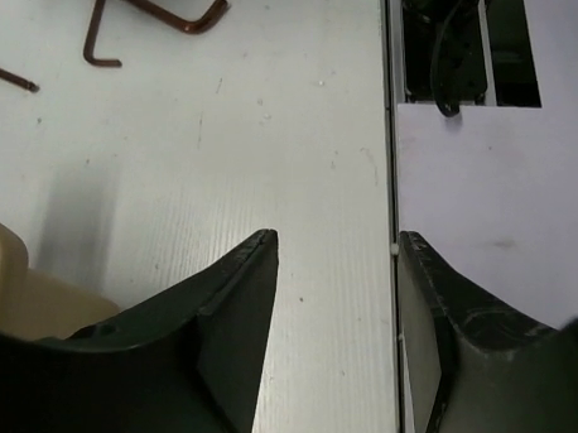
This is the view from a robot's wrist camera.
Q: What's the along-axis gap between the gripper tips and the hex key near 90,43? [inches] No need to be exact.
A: 12
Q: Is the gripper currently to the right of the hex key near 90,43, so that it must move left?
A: yes
